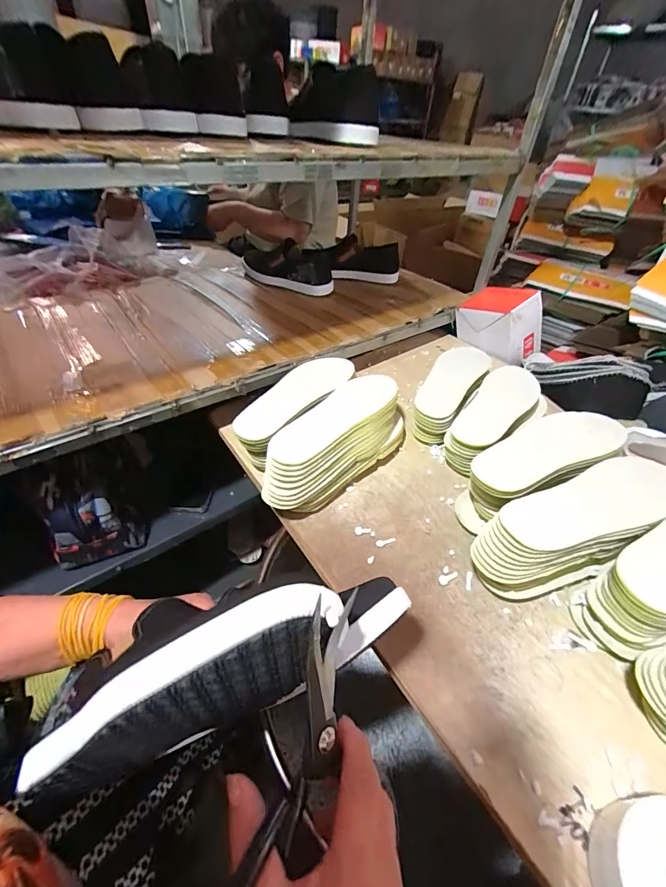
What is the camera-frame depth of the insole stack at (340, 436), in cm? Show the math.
Opposite edges: (262, 499), (398, 392)
Physical size across the view ≈ 25.1 cm
Size in pixels = √((398 - 262)² + (499 - 392)²) = 173 px
Focal length ≈ 370 px
Distance from the camera = focal length · physical size / size in pixels = 370 · 25.1 / 173 = 53.7 cm
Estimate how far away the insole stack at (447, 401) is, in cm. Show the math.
Opposite edges: (474, 347), (415, 438)
Physical size across the view ≈ 19.5 cm
Size in pixels = √((474 - 415)² + (438 - 347)²) = 108 px
Distance from the camera = focal length · physical size / size in pixels = 370 · 19.5 / 108 = 66.8 cm
